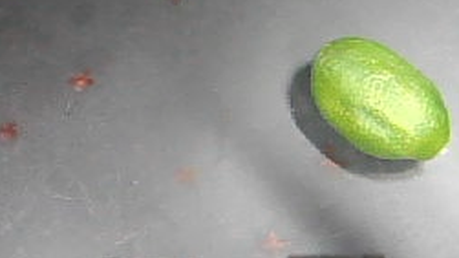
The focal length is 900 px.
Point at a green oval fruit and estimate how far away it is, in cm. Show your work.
Pixel: (368, 90)
Endpoints: (319, 51), (438, 151)
Apparent size = √((438 − 319)² + (151 − 51)²) = 155 px
Actual size ≈ 8.1 cm
Depth = focal length × actual size / apparent size = 900 × 8.1 / 155 = 47.0 cm
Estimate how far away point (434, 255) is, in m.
0.486
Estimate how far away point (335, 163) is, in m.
0.497
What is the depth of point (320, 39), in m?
0.520
